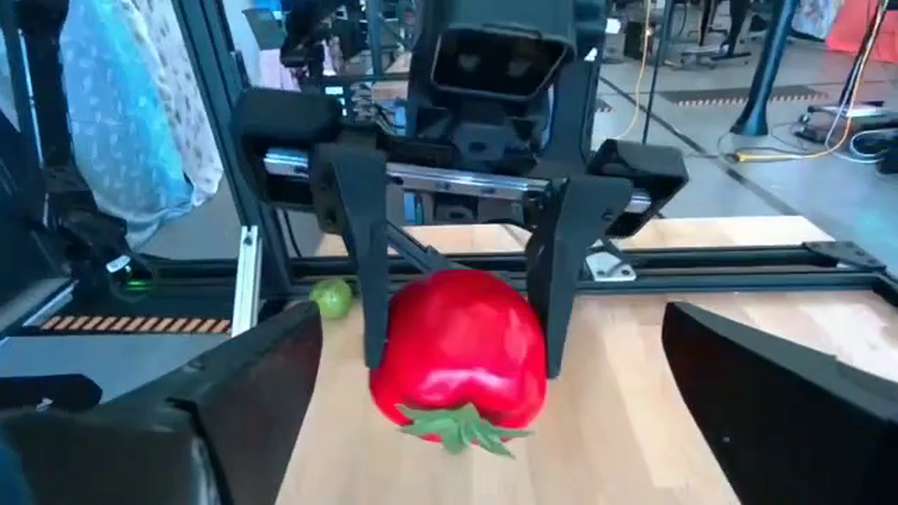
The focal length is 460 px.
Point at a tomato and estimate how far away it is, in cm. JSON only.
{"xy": [456, 385], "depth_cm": 14.0}
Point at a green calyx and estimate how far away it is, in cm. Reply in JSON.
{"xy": [463, 428], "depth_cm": 13.9}
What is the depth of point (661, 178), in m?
0.185
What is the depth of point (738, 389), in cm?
8.2
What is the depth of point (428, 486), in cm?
36.2
